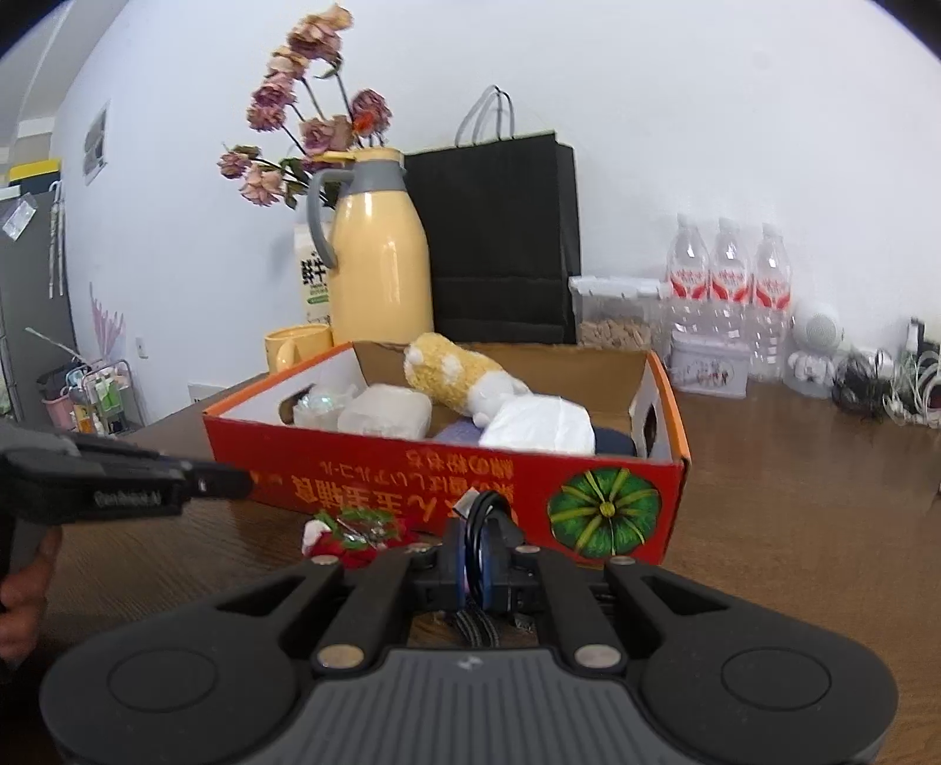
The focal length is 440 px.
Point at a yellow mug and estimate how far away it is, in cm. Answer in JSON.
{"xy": [289, 346], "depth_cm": 50.7}
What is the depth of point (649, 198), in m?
0.54
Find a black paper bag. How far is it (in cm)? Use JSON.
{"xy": [498, 205], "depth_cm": 53.7}
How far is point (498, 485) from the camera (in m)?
0.23
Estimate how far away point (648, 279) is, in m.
0.59
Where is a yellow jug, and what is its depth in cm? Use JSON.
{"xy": [374, 256], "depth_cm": 49.3}
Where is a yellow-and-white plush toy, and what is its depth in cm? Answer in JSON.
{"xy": [465, 381], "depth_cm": 38.5}
